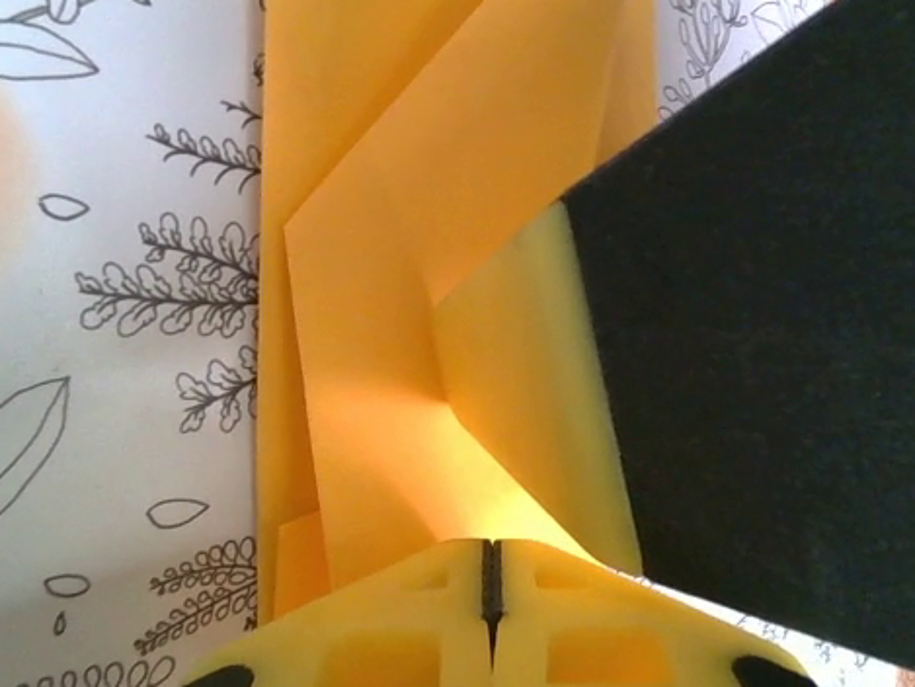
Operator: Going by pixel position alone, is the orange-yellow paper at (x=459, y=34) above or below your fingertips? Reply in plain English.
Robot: The orange-yellow paper at (x=459, y=34) appears above the fingertips in the photo.
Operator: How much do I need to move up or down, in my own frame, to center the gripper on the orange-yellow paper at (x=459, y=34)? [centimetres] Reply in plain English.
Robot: From the hand camera's perspective, the orange-yellow paper is offset from the gripper centerline by 5.7 cm up.
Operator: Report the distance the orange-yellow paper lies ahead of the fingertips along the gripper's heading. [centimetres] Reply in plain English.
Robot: Looking down the gripper's axis, the fingertips are behind the orange-yellow paper by 5.3 cm.
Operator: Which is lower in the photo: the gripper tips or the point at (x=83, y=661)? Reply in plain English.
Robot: The point at (x=83, y=661) is lower in the photo.
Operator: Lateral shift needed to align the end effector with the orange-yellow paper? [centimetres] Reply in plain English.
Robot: The lateral shift required before the jaws line up with the orange-yellow paper is 0.5 cm left.
